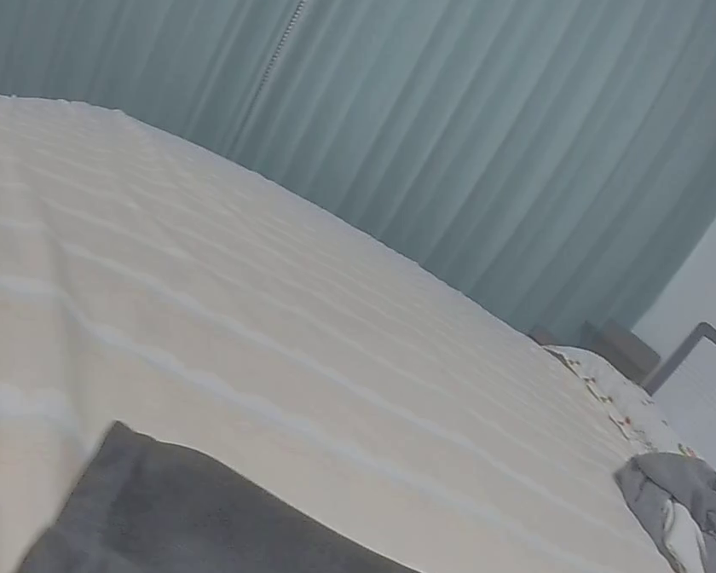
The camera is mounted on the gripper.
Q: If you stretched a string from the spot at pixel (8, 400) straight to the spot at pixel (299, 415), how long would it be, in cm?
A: 15.0
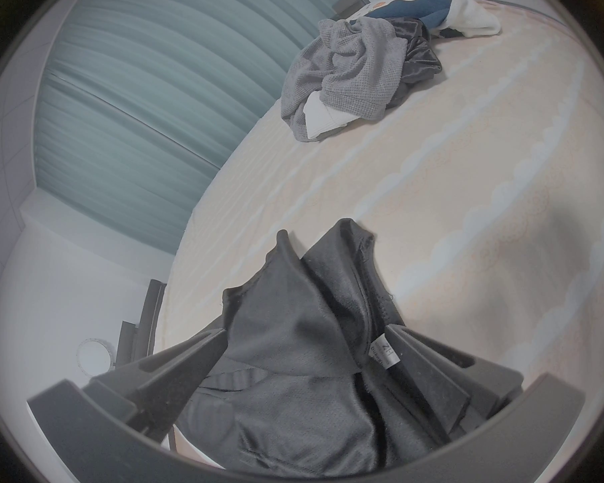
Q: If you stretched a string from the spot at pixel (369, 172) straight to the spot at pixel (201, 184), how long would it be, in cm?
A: 181.4
